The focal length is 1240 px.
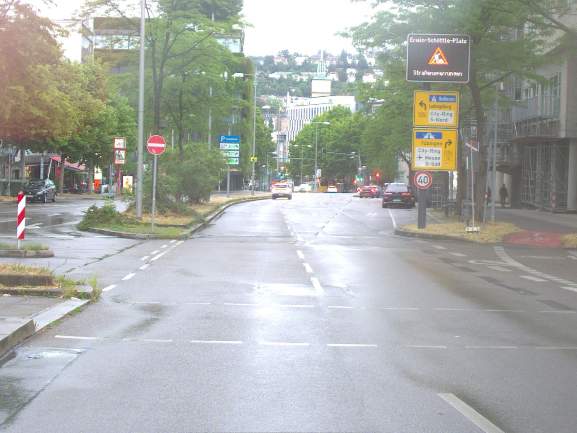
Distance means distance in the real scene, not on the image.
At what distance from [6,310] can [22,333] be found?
329cm

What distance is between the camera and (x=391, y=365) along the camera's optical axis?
1141 cm

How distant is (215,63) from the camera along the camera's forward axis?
51520 mm

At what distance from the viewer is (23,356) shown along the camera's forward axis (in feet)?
37.6

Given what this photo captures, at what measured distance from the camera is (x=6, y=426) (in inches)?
320

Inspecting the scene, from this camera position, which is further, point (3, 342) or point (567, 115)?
point (567, 115)

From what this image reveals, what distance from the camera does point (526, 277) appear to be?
24.0 m

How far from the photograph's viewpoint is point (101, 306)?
16114 mm

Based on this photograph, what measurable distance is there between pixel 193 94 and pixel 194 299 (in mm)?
41936

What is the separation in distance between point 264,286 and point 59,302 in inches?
182

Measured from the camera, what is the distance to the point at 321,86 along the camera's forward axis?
42.0 meters

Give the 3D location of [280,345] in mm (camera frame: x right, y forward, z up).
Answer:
(-79, 12548, -1296)

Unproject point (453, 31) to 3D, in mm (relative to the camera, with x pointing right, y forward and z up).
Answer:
(5762, 43316, 6422)

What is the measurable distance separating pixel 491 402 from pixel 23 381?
146 inches

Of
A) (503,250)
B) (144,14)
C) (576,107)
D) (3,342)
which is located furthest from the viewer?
(576,107)

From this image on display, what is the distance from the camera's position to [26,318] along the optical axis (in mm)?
14019

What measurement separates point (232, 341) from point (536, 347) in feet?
10.4

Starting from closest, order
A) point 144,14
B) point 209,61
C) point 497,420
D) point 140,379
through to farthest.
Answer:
point 497,420 → point 140,379 → point 144,14 → point 209,61

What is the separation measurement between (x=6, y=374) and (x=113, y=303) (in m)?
6.18

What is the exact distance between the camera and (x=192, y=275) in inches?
870

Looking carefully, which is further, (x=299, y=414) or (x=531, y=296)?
(x=531, y=296)

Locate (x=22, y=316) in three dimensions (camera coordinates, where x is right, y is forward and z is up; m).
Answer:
(-3.05, 14.13, -1.13)
